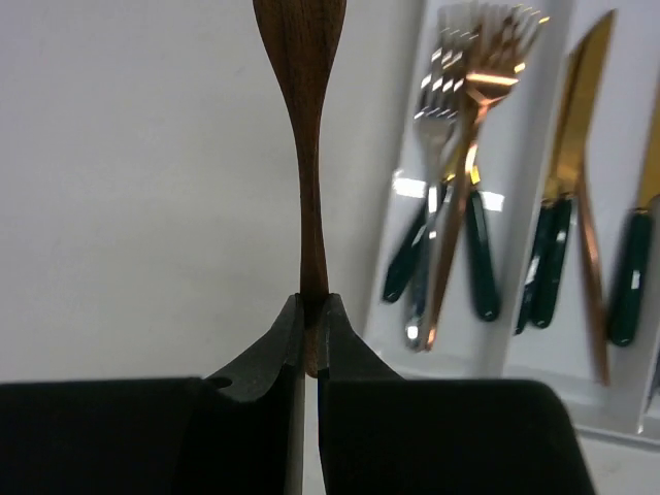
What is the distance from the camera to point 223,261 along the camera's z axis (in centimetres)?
28.2

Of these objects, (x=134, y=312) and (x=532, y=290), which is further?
(x=134, y=312)

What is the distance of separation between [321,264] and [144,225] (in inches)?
7.99

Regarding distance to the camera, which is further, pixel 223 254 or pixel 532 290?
pixel 223 254

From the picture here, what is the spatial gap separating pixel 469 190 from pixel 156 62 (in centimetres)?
22.7

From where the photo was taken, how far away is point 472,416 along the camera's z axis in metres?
0.03

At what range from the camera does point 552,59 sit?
0.25m

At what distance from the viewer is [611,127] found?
0.25 meters

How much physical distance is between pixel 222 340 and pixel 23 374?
0.16 m

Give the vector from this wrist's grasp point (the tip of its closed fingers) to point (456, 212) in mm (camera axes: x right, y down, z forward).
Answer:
(83, -43, 105)

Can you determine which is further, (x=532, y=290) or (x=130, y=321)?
(x=130, y=321)

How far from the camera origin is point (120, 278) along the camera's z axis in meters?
0.29

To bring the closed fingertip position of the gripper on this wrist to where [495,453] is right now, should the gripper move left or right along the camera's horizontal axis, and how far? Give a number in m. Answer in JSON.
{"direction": "right", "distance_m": 0.017}

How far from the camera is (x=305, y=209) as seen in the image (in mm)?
121

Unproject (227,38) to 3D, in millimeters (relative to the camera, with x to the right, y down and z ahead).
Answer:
(-70, -142, 271)

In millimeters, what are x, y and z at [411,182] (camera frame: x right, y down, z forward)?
(51, -44, 260)

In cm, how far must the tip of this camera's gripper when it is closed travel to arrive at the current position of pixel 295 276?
13.0

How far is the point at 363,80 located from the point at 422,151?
6.0cm

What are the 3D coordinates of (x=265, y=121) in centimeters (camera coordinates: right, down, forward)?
(-4.4, -8.7, 27.3)

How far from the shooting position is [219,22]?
0.890 ft

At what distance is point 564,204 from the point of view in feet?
0.82

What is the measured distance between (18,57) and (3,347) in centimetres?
21.2

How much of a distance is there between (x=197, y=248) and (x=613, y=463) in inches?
12.33

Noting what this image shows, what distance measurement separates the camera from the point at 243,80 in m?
0.27

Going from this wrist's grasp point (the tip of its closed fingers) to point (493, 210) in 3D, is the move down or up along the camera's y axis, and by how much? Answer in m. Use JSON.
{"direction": "up", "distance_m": 0.044}
